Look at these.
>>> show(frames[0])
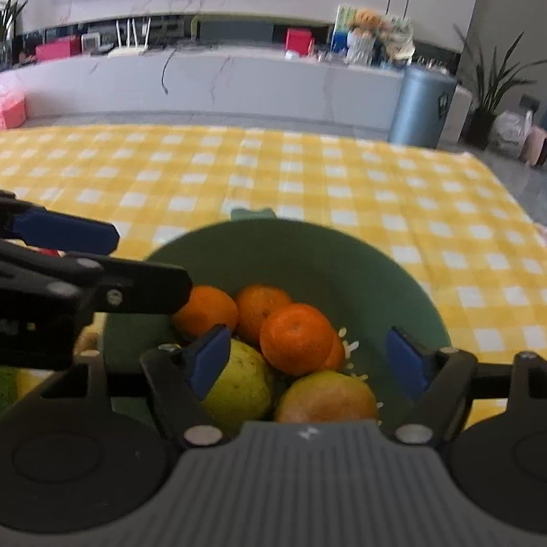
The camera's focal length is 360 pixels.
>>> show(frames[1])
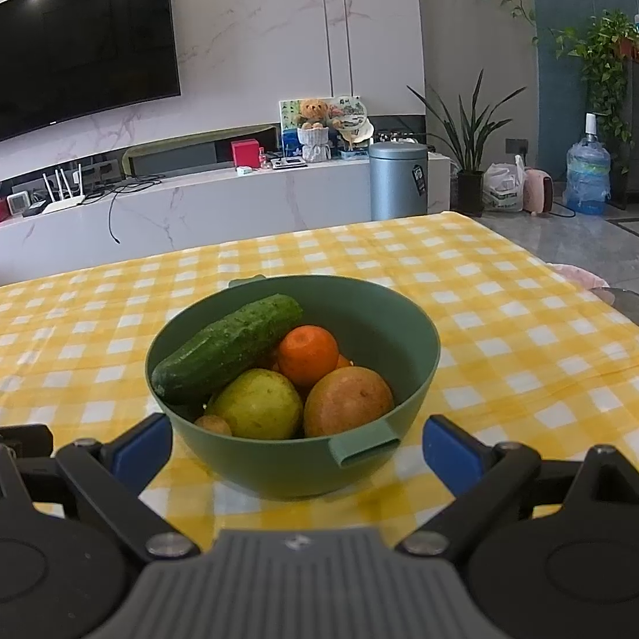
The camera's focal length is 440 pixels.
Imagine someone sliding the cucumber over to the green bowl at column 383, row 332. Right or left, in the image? right
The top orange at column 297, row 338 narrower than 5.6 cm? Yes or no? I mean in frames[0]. Yes.
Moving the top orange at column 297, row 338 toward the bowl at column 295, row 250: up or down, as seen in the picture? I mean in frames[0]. up
